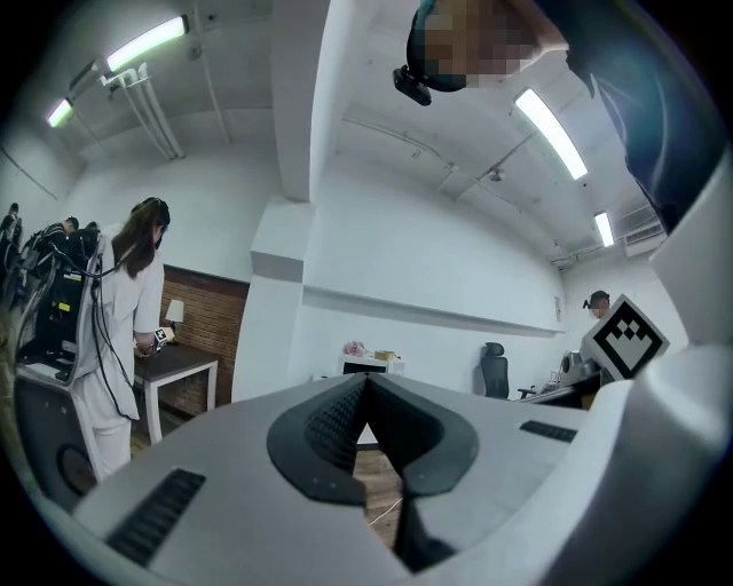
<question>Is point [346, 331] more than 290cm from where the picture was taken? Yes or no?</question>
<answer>No</answer>
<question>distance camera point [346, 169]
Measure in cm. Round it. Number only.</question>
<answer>177</answer>
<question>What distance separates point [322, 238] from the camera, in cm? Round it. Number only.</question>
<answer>151</answer>
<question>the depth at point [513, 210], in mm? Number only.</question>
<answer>2091</answer>
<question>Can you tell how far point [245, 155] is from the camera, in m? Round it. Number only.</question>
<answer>1.53</answer>
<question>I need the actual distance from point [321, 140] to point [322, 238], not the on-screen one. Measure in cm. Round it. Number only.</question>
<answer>81</answer>
